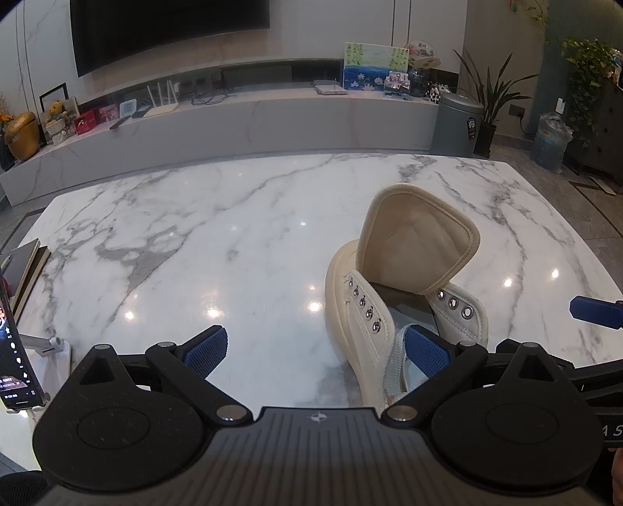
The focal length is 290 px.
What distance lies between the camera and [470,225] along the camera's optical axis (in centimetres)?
16.6

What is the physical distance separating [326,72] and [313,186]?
140.9cm

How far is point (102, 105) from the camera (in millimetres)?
1305

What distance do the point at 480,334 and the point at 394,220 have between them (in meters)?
0.099

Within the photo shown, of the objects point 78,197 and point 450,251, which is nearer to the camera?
point 450,251

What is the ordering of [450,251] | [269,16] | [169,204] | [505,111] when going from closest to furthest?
[450,251], [169,204], [269,16], [505,111]

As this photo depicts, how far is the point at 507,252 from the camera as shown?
363mm

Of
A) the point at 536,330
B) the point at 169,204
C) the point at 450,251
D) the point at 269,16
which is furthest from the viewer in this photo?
the point at 269,16

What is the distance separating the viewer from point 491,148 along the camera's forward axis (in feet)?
5.657

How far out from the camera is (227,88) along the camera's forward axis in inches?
57.76

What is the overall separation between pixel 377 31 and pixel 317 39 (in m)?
0.348

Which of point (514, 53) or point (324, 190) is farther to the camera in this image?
point (514, 53)

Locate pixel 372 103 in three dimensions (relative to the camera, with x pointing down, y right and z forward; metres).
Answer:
(-0.813, 0.287, 1.349)

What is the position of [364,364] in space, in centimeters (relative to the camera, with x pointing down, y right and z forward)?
(6.8, 3.0, 17.7)

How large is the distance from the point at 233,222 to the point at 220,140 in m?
1.228

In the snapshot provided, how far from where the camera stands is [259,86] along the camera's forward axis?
4.897 ft

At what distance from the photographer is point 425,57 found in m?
1.310

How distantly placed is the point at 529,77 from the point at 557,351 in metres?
1.861

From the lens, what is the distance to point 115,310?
11.21 inches

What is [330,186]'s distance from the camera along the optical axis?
1.547ft

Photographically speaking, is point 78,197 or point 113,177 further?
point 113,177

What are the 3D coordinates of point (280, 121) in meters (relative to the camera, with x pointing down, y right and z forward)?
(-0.715, -0.187, 1.382)

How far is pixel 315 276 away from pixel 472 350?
25.1cm
